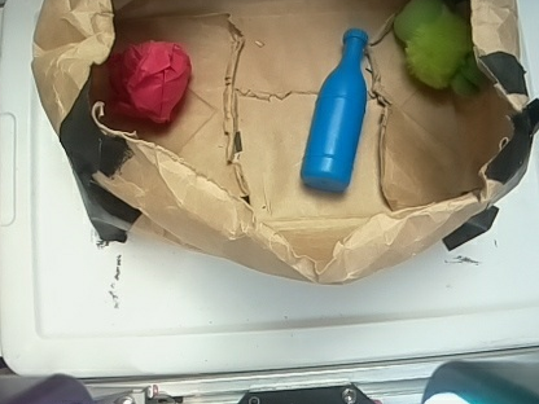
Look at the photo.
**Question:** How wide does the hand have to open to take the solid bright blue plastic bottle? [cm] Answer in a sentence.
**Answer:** In reality, the solid bright blue plastic bottle is 3.2 cm wide.

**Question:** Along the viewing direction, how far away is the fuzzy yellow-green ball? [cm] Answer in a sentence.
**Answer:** The fuzzy yellow-green ball lies at roughly 26.2 cm from the camera.

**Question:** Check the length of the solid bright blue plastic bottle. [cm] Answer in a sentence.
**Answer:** The length of the solid bright blue plastic bottle is about 11.4 cm.

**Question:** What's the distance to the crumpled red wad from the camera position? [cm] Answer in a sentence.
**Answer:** The crumpled red wad has a depth from the camera of 25.8 cm.

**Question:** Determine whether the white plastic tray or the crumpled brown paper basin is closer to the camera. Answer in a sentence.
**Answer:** Looking at the white plastic tray and the crumpled brown paper basin, what sits nearer the lens is the crumpled brown paper basin.

